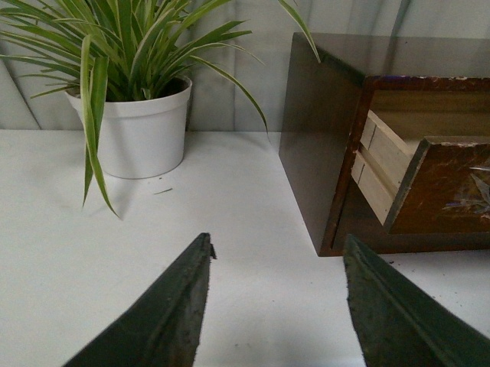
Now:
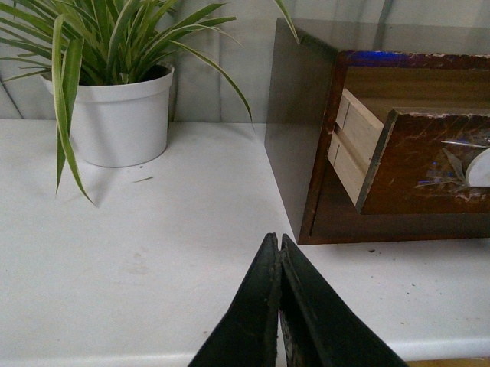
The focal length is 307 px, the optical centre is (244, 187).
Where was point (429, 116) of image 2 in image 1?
[459, 145]
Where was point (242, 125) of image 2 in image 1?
[255, 134]
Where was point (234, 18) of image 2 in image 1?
[250, 32]
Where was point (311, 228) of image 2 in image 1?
[333, 241]
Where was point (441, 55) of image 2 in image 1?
[463, 78]
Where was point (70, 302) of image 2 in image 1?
[105, 315]
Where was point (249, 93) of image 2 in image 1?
[263, 103]
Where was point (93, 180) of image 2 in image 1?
[115, 193]
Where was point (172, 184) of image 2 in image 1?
[192, 196]
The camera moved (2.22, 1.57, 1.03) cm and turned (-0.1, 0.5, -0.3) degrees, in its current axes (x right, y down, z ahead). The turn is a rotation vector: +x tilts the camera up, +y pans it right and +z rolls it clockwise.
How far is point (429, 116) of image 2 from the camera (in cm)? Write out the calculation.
Match in image 1: (459, 145)
Lens distortion: small
Corrected for the turn = (459, 145) rotated by (0.1, -0.5, 0.3) degrees = (455, 146)
Shift in y = 146 - 116 = 30 px
Pixels from centre = 146 - 187 = -41 px
Depth = (focal length * move down - pixels from centre * move ahead) / shift = (307 * 1.57 - (-41) * 1.03) / 30 = (481.99 - (-42.23)) / 30 = 524.22 / 30 = 17.5 cm
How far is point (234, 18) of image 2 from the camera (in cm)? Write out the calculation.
Match in image 1: (250, 32)
Lens distortion: small
Corrected for the turn = (250, 32) rotated by (0.1, -0.5, 0.3) degrees = (248, 31)
Shift in x = 248 - 234 = 14 px
Pixels from centre = 248 - 244 = 4 px
Depth = (focal length * move right - pixels from centre * move ahead) / shift = (307 * 2.22 - 4 * 1.03) / 14 = (681.54 - 4.12) / 14 = 677.42 / 14 = 48.4 cm
